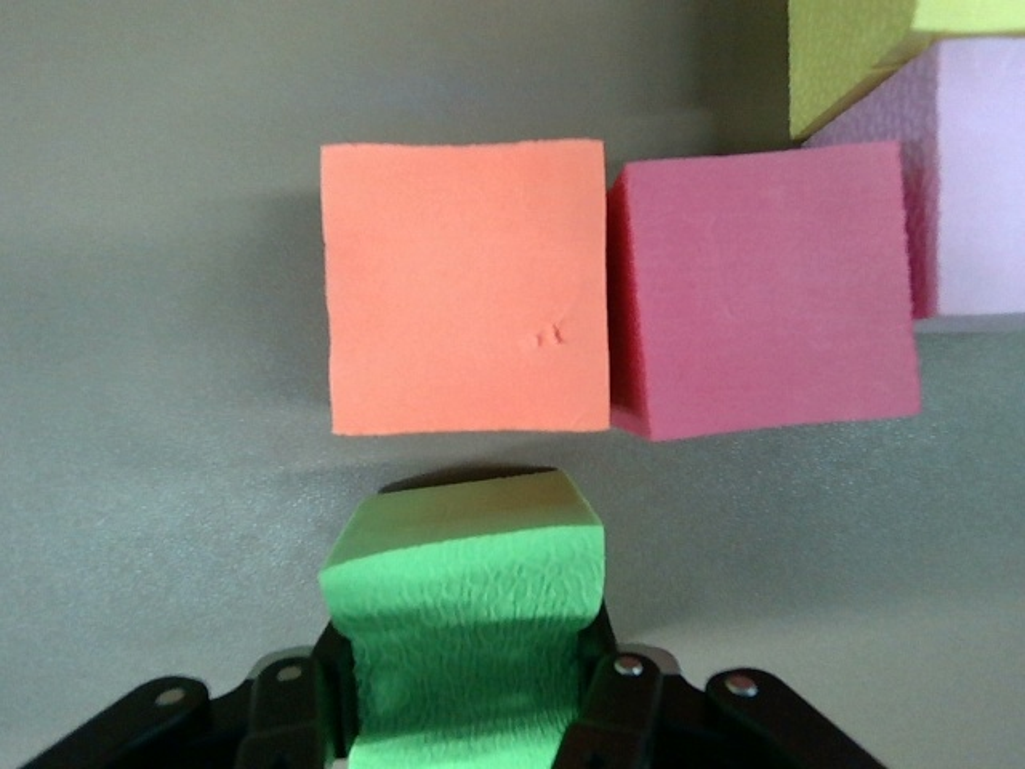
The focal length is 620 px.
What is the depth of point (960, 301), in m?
0.132
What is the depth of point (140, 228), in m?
0.186
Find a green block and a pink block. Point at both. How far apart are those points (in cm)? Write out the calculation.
Green block: at (460, 588), depth ≈ 12.3 cm
Pink block: at (759, 303), depth ≈ 12.9 cm
Difference across the image ≈ 8.5 cm
Depth difference = 12.9 − 12.3 = 0.6 cm
Straight-line distance = √(difference across the image² + depth difference²) = √(8.5² + 0.6²) = 8.5 cm
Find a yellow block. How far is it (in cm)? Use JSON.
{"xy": [849, 44], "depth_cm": 15.5}
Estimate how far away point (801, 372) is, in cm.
13.0
